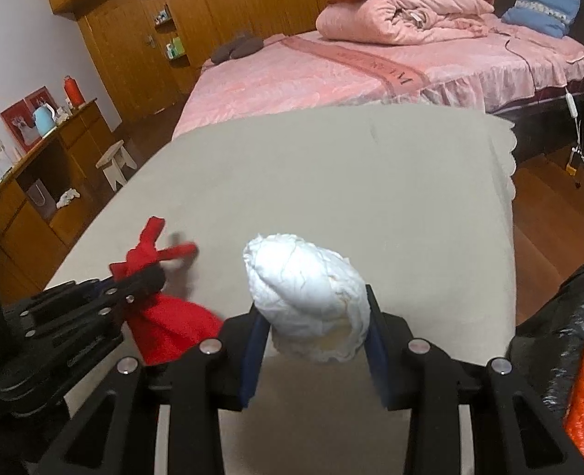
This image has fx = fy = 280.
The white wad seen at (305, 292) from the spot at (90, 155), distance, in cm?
Close to 237.8 cm.
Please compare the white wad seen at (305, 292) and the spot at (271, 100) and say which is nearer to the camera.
The white wad seen at (305, 292), I think.
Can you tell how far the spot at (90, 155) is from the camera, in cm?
About 173.3 cm.
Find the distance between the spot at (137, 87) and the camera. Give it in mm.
About 2905 mm from the camera.
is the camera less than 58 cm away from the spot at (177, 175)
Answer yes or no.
yes
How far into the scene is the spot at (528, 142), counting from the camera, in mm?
It's 782 mm away.
